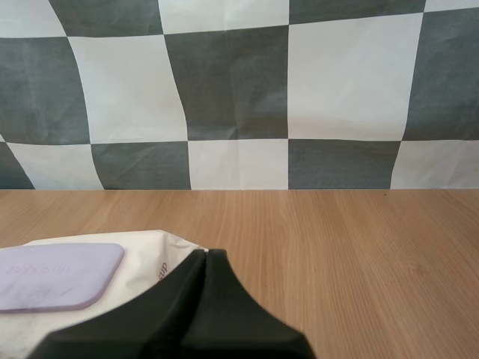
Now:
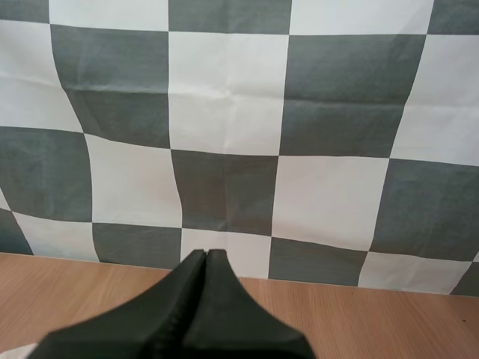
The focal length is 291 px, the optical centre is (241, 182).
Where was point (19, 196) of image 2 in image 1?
[9, 122]
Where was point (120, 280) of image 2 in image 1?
[126, 202]
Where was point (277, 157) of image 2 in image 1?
[287, 27]
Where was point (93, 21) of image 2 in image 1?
out of view
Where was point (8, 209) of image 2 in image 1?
[2, 140]
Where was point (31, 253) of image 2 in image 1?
[33, 187]
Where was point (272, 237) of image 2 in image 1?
[289, 139]
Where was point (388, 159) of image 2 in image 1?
[421, 14]
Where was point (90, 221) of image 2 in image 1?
[88, 142]
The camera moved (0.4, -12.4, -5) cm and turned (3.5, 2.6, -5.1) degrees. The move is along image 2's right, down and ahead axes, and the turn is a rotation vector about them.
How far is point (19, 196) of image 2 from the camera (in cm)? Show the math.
Match in image 1: (9, 122)
Lens distortion: small
Corrected for the turn = (9, 122) rotated by (-3.5, -2.6, 5.1) degrees = (-4, 117)
Parallax in y = 117 - 196 = -79 px
Pixels from centre = 117 - 182 = -65 px
Depth = (focal length * move down - pixels from centre * move ahead) / parallax = (291 * (-12.4) - (-65) * (-5)) / (-79) = (-3608.4 - 325) / (-79) = -3933.4 / (-79) = 49.8 cm
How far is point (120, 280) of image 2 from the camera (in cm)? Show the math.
Match in image 1: (126, 202)
Lens distortion: small
Corrected for the turn = (126, 202) rotated by (-3.5, -2.6, 5.1) degrees = (108, 209)
Parallax in y = 209 - 280 = -71 px
Pixels from centre = 209 - 182 = 27 px
Depth = (focal length * move down - pixels from centre * move ahead) / parallax = (291 * (-12.4) - 27 * (-5)) / (-71) = (-3608.4 - (-135)) / (-71) = -3473.4 / (-71) = 48.9 cm
